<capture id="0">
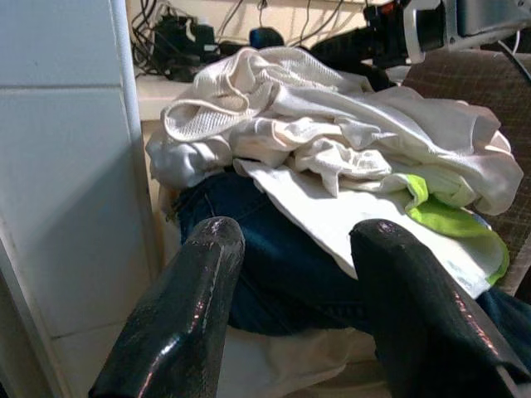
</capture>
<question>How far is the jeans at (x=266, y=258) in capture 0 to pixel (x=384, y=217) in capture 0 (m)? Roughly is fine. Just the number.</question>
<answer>0.09</answer>
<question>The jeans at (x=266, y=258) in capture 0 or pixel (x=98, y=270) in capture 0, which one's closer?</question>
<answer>jeans at (x=266, y=258) in capture 0</answer>
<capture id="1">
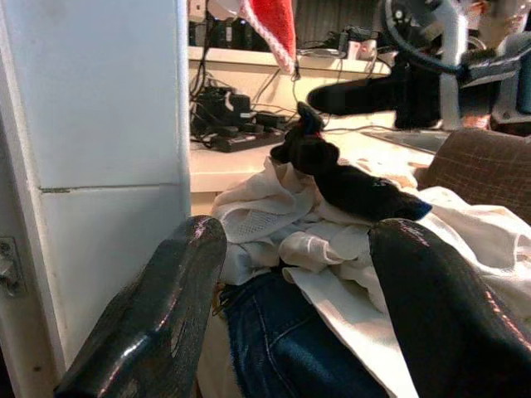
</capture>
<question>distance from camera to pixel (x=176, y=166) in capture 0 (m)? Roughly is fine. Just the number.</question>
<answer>0.29</answer>
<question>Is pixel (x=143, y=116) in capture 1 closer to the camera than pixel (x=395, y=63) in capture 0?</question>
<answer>yes</answer>
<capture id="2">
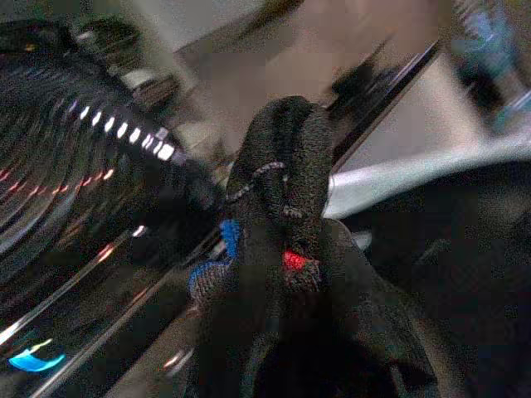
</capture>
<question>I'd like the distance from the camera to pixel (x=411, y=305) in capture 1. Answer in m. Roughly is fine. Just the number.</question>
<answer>0.08</answer>
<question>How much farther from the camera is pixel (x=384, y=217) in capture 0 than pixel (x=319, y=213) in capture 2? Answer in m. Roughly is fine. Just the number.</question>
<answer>0.17</answer>
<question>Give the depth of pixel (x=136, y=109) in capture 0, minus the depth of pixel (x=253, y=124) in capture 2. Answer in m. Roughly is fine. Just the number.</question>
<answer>0.23</answer>
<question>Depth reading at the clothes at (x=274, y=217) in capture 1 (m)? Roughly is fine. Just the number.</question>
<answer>0.32</answer>
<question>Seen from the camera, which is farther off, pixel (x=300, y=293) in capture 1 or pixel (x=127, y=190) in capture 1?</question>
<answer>pixel (x=127, y=190) in capture 1</answer>
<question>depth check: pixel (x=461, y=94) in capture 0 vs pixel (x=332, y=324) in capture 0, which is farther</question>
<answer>pixel (x=461, y=94) in capture 0</answer>
